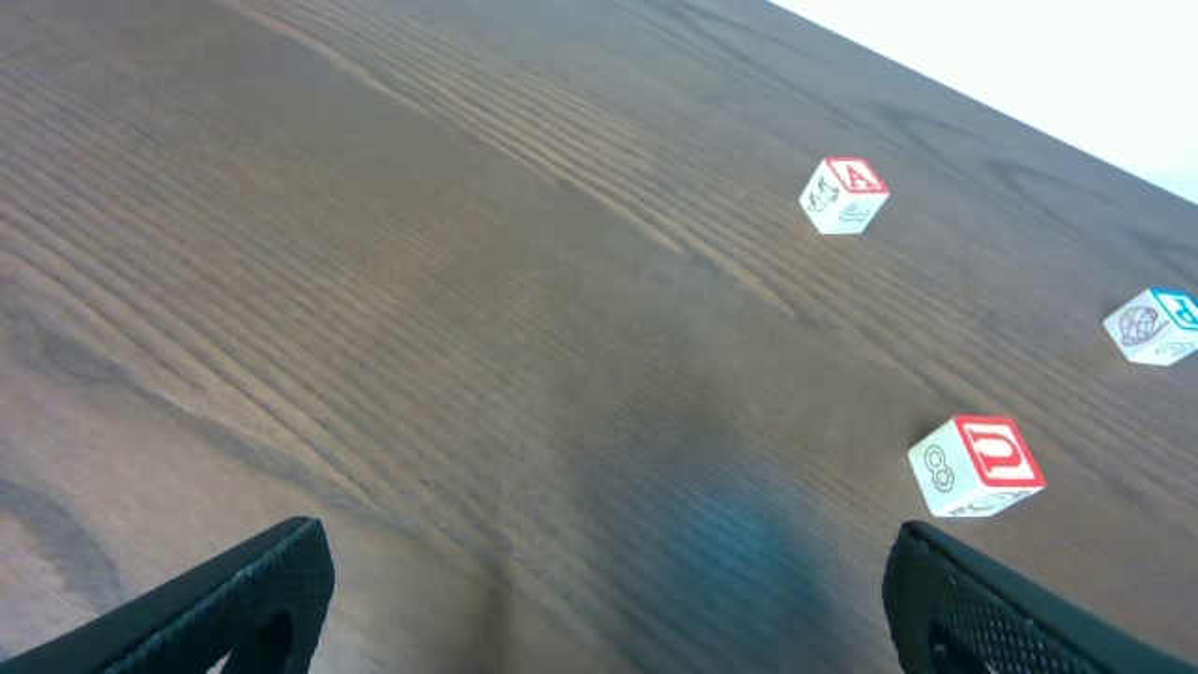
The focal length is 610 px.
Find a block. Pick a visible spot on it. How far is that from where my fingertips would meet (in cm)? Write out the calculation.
Where the fingertips would meet: at (597, 553), depth ≈ 9.5 cm
Block: at (976, 467), depth ≈ 22.9 cm
Ahead = object depth - fingertip depth = 22.9 - 9.5 = 13.4 cm
Right of the fingertips ≈ 14.3 cm
Down from the fingertips ≈ 1.5 cm
Distance = sqrt(ahead^2 + right^2 + down^2) = sqrt(13.4^2 + 14.3^2 + 1.5^2) = 19.7 cm
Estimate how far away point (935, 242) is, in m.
0.362
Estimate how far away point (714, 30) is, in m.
0.466
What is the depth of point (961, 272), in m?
0.350
